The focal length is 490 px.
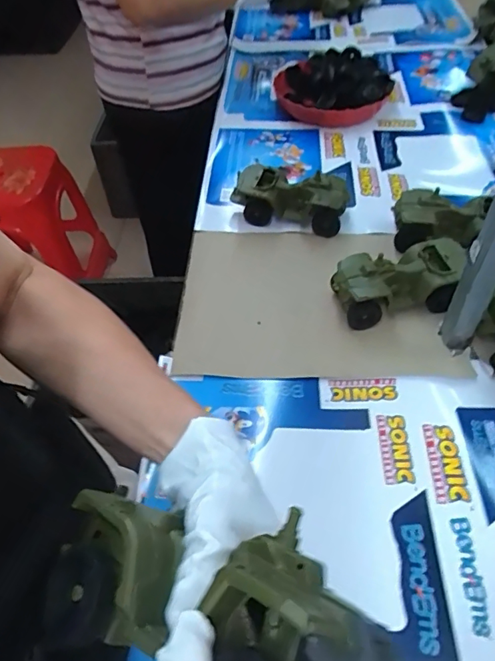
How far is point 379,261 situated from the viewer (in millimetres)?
618

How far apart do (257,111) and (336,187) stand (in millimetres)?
387

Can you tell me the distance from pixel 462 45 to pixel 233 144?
0.728 m

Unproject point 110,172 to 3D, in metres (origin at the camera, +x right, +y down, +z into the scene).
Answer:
(-0.472, -0.543, 1.637)

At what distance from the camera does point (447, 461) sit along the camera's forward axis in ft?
1.752

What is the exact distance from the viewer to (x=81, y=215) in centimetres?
159.2

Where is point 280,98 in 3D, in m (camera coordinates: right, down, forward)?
(0.068, -0.476, 0.980)

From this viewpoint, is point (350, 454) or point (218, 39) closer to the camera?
point (350, 454)

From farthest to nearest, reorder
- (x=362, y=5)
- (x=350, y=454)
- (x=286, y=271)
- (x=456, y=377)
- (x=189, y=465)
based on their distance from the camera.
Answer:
(x=362, y=5) > (x=286, y=271) > (x=456, y=377) > (x=350, y=454) > (x=189, y=465)

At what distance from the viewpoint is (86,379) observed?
1.079ft

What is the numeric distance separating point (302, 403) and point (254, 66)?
0.900 metres

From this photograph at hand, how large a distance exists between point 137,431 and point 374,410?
0.338 metres

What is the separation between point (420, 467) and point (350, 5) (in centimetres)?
126.8

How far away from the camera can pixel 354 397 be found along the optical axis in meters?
0.591

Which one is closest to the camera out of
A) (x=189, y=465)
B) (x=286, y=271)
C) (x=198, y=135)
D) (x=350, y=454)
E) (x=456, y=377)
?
(x=189, y=465)

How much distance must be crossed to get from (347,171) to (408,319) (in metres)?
0.331

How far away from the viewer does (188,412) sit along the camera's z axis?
320 millimetres

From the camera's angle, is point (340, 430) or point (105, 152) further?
point (105, 152)

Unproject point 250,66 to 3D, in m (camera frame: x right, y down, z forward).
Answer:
(0.006, -0.626, 1.128)

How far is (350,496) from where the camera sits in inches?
20.34

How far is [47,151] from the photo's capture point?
136.6 cm

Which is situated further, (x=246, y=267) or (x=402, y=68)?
(x=402, y=68)

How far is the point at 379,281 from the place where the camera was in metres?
0.613
